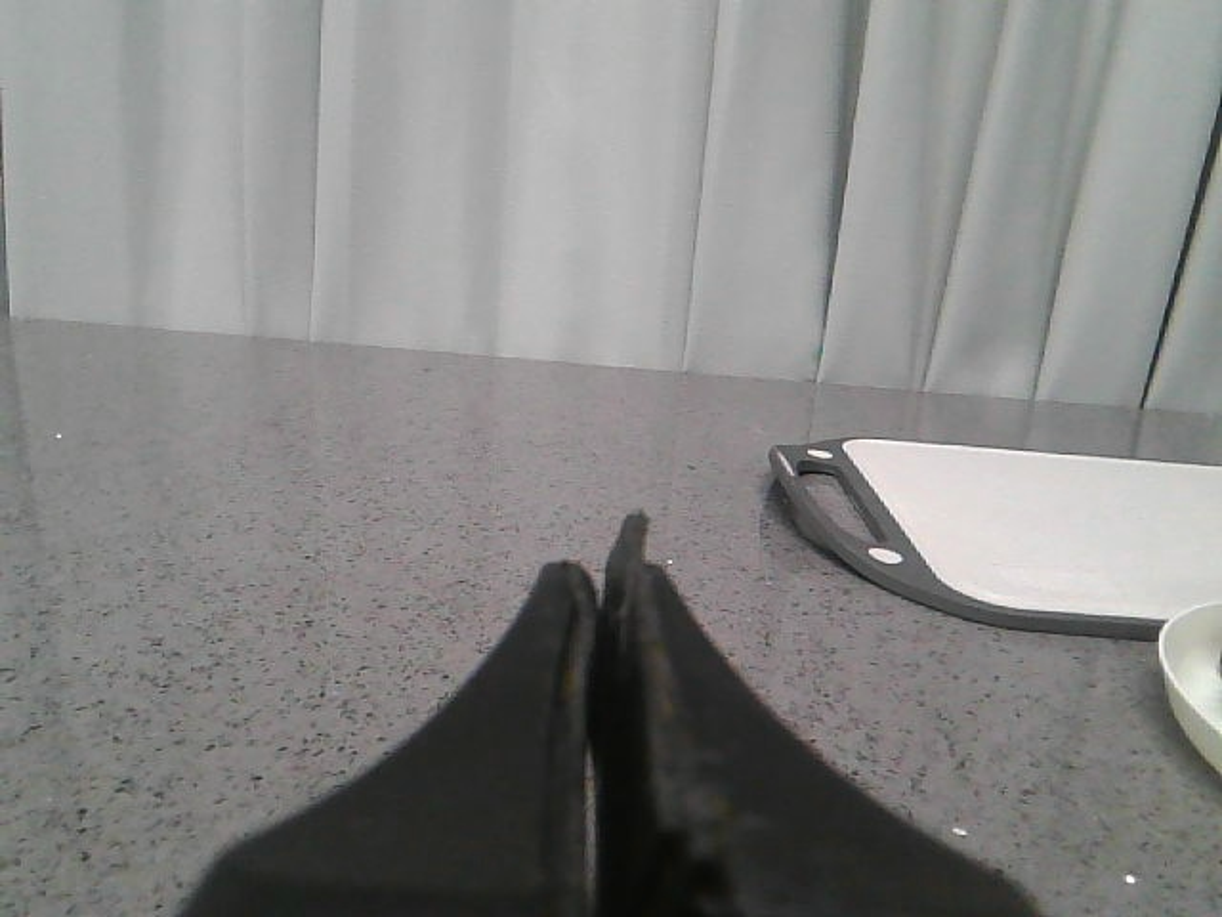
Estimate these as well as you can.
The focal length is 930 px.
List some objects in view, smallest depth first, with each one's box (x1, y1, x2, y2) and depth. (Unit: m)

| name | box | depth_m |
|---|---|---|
| white cutting board | [842, 439, 1222, 619] | 0.481 |
| white curtain | [0, 0, 1222, 411] | 0.760 |

